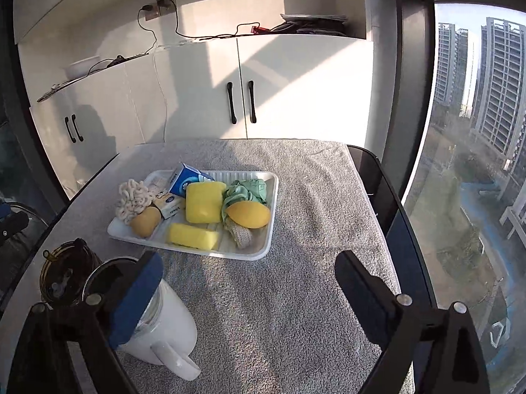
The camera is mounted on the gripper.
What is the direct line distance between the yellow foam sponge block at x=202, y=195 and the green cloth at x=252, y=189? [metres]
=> 0.078 metres.
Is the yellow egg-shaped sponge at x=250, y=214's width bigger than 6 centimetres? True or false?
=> False.
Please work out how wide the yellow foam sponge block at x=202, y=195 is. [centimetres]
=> 5.9 centimetres.
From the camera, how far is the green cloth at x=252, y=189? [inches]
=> 14.1 inches.
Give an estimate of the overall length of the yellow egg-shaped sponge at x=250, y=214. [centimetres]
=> 6.0 centimetres.
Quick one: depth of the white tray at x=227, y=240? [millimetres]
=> 334 millimetres.
